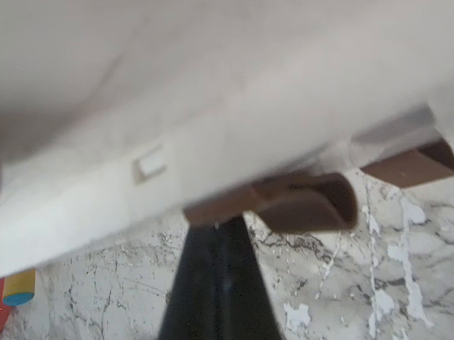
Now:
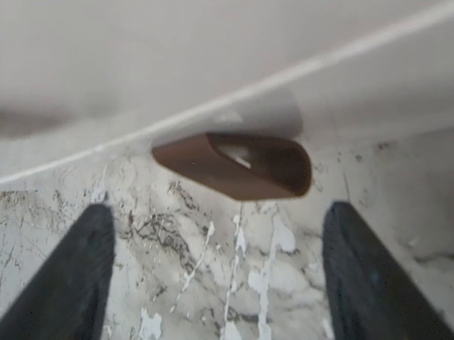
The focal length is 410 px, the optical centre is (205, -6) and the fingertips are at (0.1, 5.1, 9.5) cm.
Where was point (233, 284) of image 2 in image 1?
[374, 260]
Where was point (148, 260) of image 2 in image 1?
[280, 263]
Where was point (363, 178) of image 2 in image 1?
out of view
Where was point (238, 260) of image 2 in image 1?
[375, 240]
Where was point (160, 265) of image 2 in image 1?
[295, 264]
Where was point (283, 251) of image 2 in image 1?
[416, 223]
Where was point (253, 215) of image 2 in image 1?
[380, 203]
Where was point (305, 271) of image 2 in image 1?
[439, 234]
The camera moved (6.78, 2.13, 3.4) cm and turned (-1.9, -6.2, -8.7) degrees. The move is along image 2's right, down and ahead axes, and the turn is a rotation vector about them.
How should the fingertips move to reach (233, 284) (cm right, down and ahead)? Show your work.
In image 1: (374, 260)
Lens distortion: small
Without the rotation = (374, 260) rotated by (1.9, 6.2, 8.7) degrees = (381, 279)
Shift in x = 381 − 233 = 148 px
Pixels from centre = 381 − 205 = 176 px
Depth = (focal length × move right − pixels from centre × move ahead) ÷ shift = (410 × 6.78 − 176 × 3.4) ÷ 148 = (2779.8 − 598.4) ÷ 148 = 2181.4 ÷ 148 = 14.7 cm
Right of the camera ≈ 1.0 cm
Down from the camera ≈ 9.7 cm
Offset = (right, down, depth) − fingertips = (1.0, 9.7, 14.7) − (0.1, 5.1, 9.5) = (0.9, 4.6, 5.2) cm
Would closing now pinch that exact spot? no
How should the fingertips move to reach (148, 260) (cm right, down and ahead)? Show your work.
In image 1: (280, 263)
Lens distortion: small
Without the rotation = (280, 263) rotated by (1.9, 6.2, 8.7) degrees = (284, 261)
Shift in x = 284 − 148 = 136 px
Pixels from centre = 284 − 205 = 79 px
Depth = (focal length × move right − pixels from centre × move ahead) ÷ shift = (410 × 6.78 − 79 × 3.4) ÷ 136 = (2779.8 − 268.6) ÷ 136 = 2511.2 ÷ 136 = 18.5 cm
Right of the camera ≈ -2.6 cm
Down from the camera ≈ 11.2 cm
Offset = (right, down, depth) − fingertips = (-2.6, 11.2, 18.5) − (0.1, 5.1, 9.5) = (-2.7, 6.1, 9.0) cm
Would closing now pinch that exact spot? no
